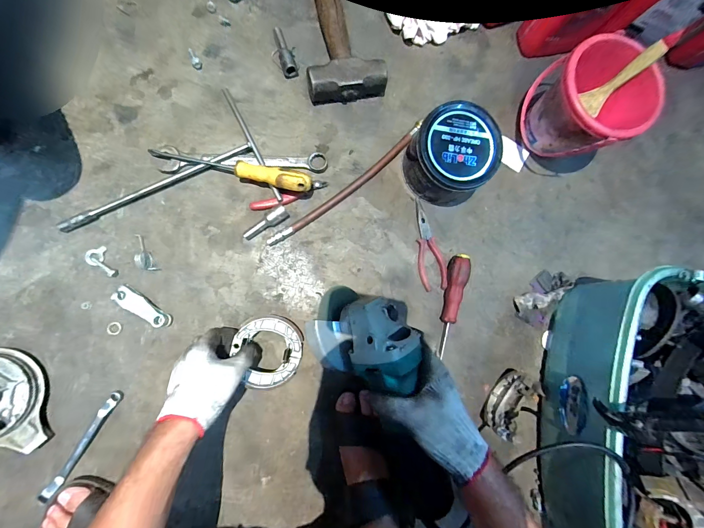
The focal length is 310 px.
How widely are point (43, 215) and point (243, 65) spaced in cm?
38.2

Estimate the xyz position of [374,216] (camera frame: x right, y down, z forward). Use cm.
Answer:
(3.8, -8.0, 51.2)

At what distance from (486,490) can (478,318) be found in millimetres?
274

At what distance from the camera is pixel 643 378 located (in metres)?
0.376

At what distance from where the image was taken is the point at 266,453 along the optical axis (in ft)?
1.512

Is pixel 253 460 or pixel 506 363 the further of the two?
pixel 506 363

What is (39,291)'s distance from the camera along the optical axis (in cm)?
44.6

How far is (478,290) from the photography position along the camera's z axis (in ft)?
1.716

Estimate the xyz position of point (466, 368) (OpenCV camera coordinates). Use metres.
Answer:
(0.193, 0.176, 0.514)

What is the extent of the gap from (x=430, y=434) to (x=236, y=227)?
38.8 centimetres

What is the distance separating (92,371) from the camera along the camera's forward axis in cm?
44.4

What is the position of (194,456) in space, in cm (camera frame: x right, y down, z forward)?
(-22.8, 27.9, 44.4)

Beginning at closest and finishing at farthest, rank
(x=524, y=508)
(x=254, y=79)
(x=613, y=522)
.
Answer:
(x=524, y=508) < (x=613, y=522) < (x=254, y=79)

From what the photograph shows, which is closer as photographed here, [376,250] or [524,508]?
[524,508]

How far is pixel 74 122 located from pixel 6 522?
57.7 centimetres

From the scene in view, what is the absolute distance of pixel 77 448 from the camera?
1.403 ft

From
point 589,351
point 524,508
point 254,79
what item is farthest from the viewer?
point 254,79

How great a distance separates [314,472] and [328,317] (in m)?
0.278

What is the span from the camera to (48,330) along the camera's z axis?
44.0 centimetres

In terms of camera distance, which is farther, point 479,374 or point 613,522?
point 479,374

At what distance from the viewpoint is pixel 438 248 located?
1.700 ft

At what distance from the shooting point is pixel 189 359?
370 millimetres

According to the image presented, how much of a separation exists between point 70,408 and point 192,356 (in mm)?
237
